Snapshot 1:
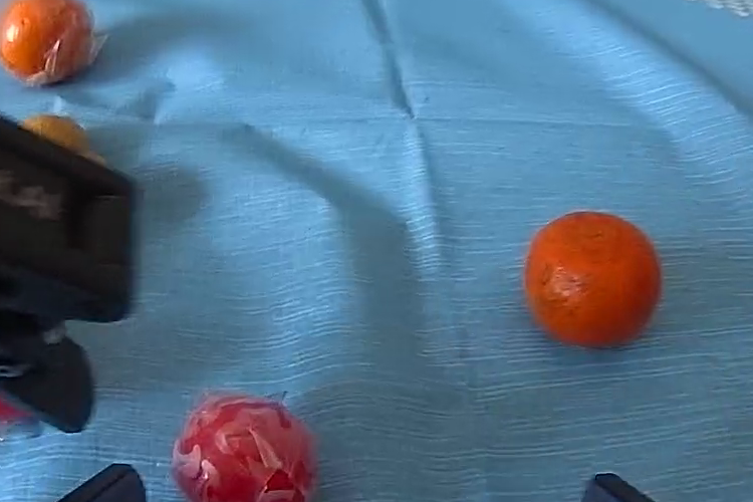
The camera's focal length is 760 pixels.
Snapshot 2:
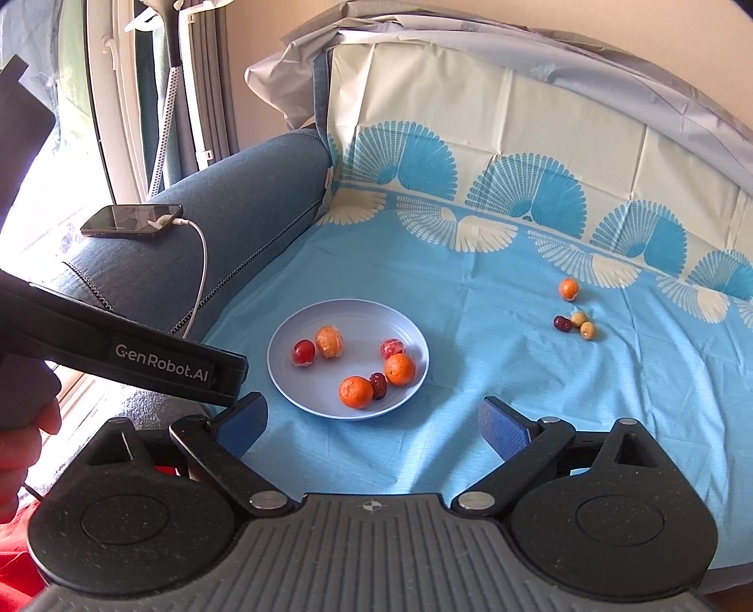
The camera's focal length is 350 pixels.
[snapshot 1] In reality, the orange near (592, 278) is 37 millimeters wide.
